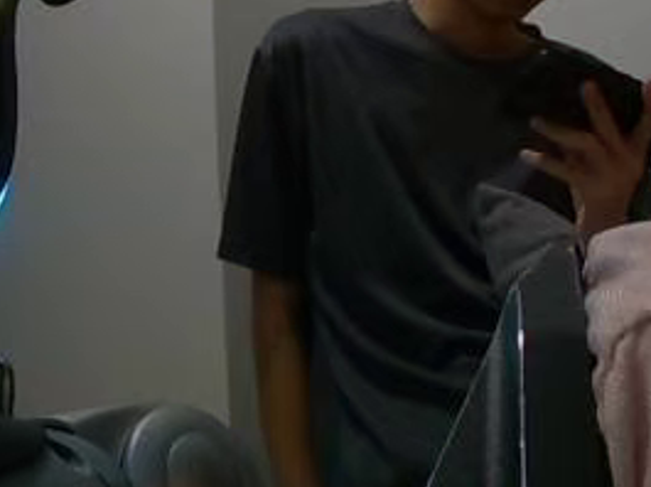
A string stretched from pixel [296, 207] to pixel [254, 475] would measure twenty-five inches.
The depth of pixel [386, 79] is thirty-seven inches.
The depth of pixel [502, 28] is thirty-seven inches.
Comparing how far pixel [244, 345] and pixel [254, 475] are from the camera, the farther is pixel [244, 345].
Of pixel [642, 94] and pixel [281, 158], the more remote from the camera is pixel [281, 158].
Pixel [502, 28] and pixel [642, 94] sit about seven inches from each other.
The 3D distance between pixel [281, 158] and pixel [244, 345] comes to eleven inches.
